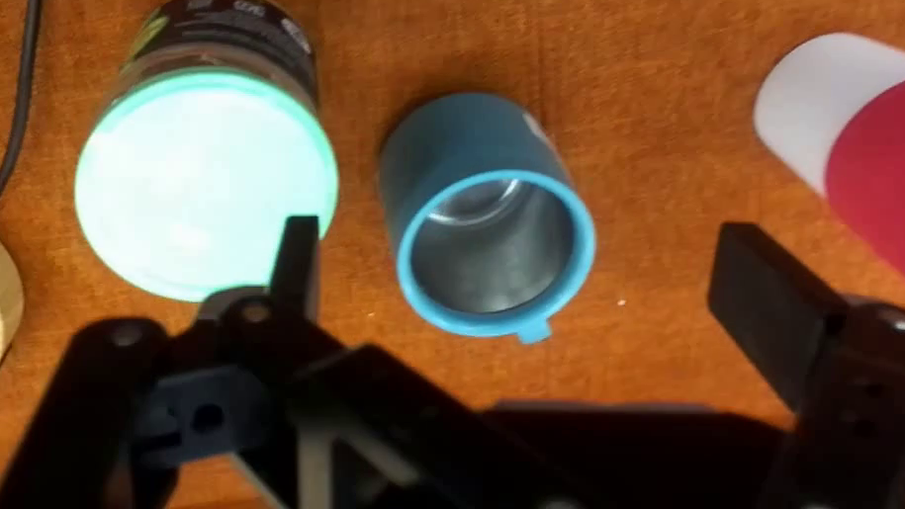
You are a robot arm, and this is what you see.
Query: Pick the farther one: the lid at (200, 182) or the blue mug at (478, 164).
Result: blue mug
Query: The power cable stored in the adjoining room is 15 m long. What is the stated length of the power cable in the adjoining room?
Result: 15 m
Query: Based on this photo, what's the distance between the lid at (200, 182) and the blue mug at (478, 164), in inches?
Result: 4.3
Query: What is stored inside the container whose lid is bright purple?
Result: No lid is purple; one is pale mint green.
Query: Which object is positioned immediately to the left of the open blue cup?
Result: A jar with a pale, mint-green lid is next to the cup on its left.
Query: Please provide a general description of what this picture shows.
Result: The picture shows a view from above of a black gripper over an orange-brown surface holding an open blue cup, a jar with a pale green lid, and a white and red object at the right edge.
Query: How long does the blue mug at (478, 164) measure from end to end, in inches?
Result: 4.4
